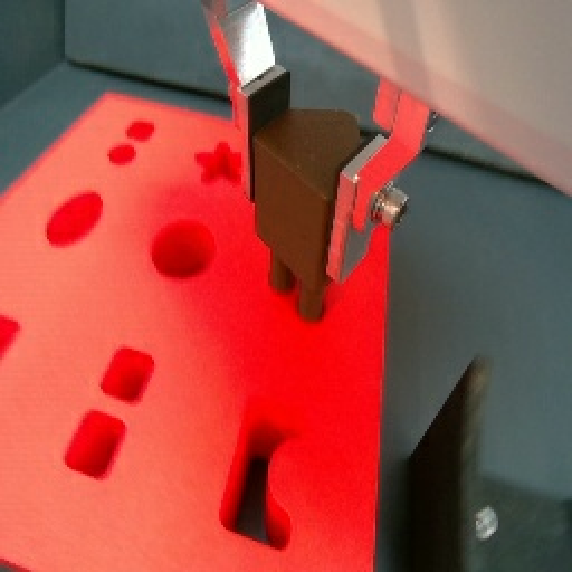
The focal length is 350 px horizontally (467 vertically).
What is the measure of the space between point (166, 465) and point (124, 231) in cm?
10.9

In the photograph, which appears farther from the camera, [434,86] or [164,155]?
[164,155]

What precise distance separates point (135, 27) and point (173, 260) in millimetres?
283

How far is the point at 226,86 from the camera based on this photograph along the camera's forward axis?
0.373 meters

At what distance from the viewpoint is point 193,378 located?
0.505 feet

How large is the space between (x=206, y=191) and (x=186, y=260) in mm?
35

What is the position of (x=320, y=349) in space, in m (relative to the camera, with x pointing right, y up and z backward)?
(0.019, -0.022, -0.165)

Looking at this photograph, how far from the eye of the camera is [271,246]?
0.149 m

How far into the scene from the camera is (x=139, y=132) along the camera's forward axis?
26.3 centimetres

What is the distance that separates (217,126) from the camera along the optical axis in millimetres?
260

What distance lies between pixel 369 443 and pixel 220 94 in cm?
33.2

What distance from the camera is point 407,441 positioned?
0.642 feet

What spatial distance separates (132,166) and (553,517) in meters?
0.281

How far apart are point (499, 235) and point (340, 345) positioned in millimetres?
206

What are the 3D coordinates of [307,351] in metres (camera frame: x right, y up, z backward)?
(0.013, -0.022, -0.164)

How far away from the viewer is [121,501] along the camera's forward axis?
0.127 metres

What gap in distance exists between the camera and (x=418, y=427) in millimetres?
200

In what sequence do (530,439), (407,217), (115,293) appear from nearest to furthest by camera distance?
(115,293)
(530,439)
(407,217)

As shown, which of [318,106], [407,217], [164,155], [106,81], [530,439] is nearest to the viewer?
[530,439]

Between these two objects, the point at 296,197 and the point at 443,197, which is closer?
the point at 296,197

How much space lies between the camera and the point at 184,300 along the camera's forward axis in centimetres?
17.6

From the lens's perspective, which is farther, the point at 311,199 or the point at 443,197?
the point at 443,197

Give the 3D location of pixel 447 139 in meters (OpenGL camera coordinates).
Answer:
(0.166, 0.110, -0.341)
